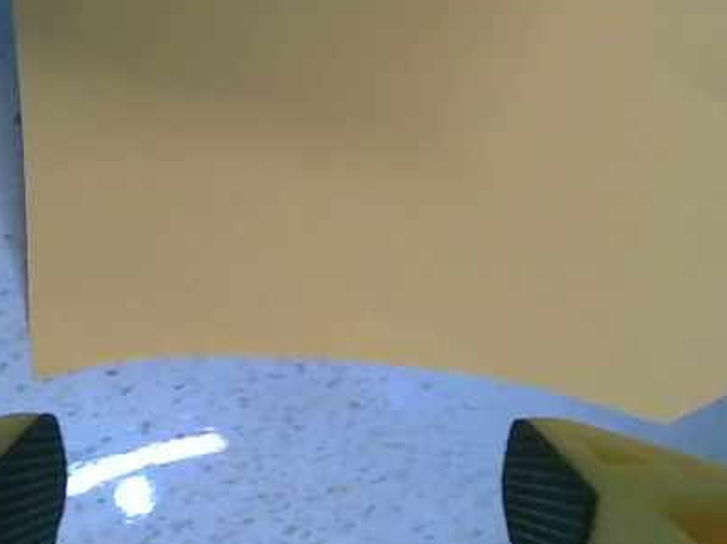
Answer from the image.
Question: Estimate depth: the paper near (429, 57).
a) 65mm b) 272mm c) 133mm
Answer: c

Question: How far is the paper near (429, 57) displaced vertically from the end effector's aim, in the end effector frame?
a) down by 34mm b) up by 34mm
Answer: b

Question: how much do we shift the wrist sideways to center the fingers on the paper near (429, 57)
a) right by 27mm b) left by 27mm
Answer: a

